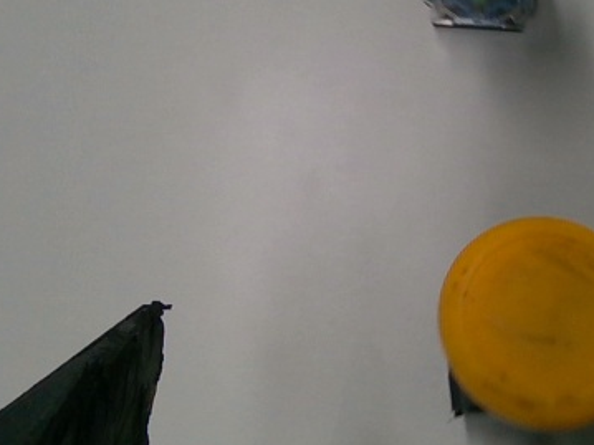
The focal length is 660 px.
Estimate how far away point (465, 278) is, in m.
0.124
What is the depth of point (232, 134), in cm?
22.8
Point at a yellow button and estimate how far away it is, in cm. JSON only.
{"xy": [545, 305], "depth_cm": 11.9}
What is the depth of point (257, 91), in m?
0.234
